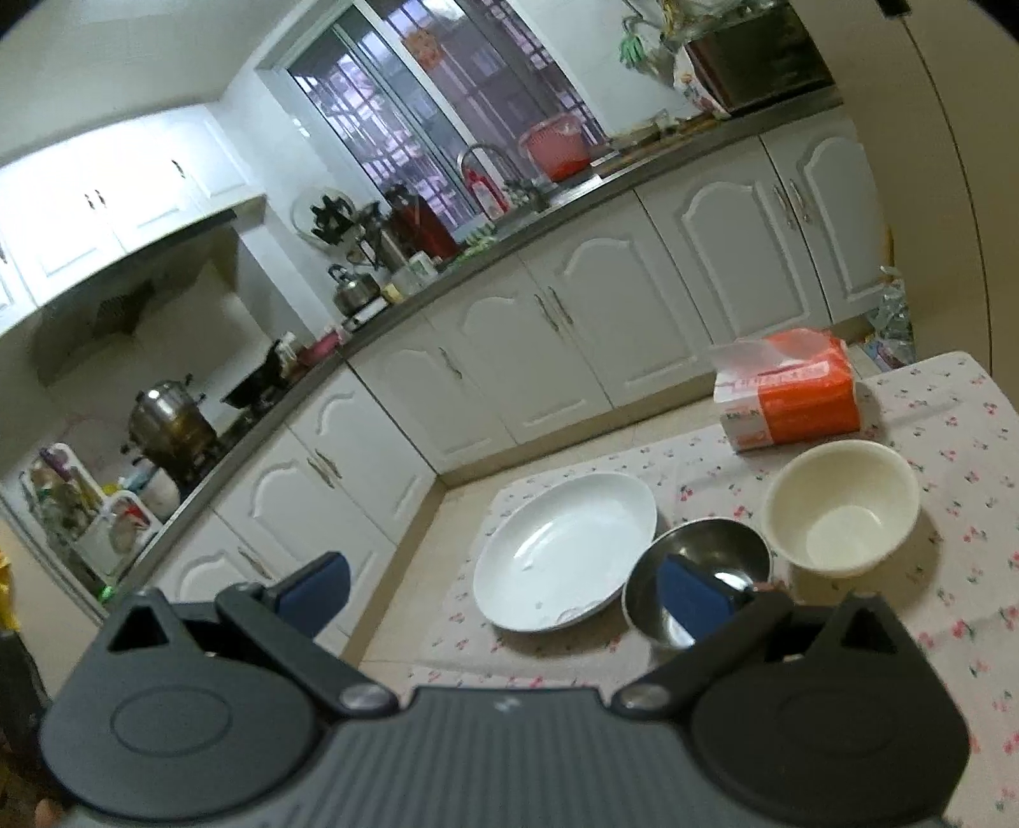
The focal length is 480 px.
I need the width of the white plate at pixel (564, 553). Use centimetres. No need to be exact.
18 centimetres
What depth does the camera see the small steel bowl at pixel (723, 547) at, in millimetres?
293 millimetres
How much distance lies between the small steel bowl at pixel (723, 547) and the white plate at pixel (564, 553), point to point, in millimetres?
160 millimetres
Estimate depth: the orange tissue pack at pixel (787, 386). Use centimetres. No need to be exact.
33 centimetres
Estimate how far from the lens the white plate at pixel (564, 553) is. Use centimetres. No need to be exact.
42 centimetres
